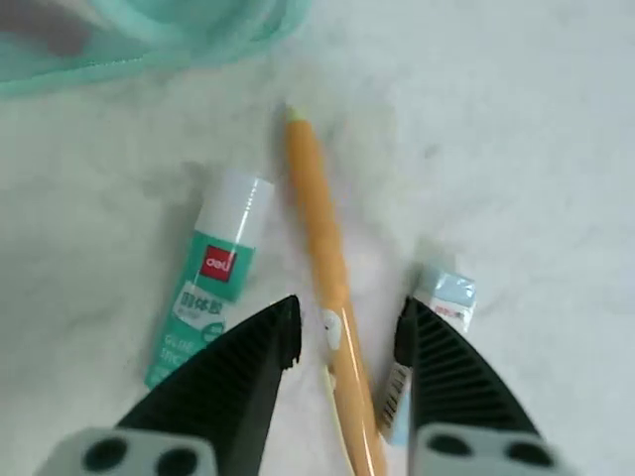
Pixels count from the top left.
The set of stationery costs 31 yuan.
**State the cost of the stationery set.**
The stationery set costs 31 yuan.

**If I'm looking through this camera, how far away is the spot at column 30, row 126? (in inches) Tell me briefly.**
Somewhere near 5.5 inches.

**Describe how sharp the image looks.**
Slightly soft and blurry

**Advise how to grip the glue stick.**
Grip gently around its middle

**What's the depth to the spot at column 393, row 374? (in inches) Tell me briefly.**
Estimated at 6.4 inches.

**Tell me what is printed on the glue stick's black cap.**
The glue stick's cap is white, not black, and no printing is visible on it.

